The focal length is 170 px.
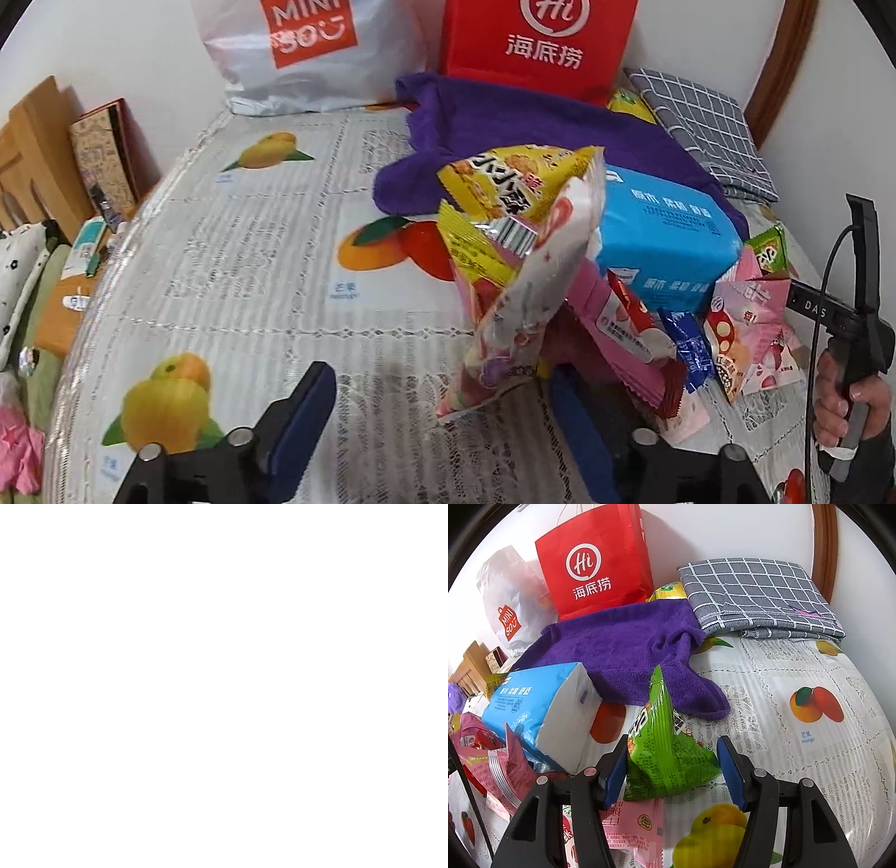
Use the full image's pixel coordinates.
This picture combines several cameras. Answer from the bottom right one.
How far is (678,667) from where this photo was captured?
0.144 metres

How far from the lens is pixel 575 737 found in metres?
0.130

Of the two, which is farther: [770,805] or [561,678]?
[561,678]

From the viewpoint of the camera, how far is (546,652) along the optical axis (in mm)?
291

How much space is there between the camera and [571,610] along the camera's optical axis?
310 millimetres

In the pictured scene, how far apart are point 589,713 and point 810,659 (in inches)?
11.47

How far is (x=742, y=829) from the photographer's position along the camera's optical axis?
0.084 meters

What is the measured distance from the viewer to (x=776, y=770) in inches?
4.23

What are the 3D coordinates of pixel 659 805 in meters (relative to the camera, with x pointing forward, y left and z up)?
(0.101, 0.011, -0.077)

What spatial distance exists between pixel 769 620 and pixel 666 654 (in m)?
0.158

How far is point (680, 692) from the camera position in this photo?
0.478 ft

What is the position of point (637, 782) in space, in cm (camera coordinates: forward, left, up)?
(9.0, 2.3, -5.1)

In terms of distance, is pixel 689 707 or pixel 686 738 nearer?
pixel 686 738

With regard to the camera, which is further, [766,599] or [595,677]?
[766,599]

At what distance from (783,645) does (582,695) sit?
0.892 feet

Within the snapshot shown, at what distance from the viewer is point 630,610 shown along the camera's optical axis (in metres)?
0.296

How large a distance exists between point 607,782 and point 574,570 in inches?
14.92

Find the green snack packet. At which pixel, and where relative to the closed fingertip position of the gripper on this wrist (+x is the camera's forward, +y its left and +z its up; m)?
(669, 744), offset (-0.042, 0.004, 0.010)
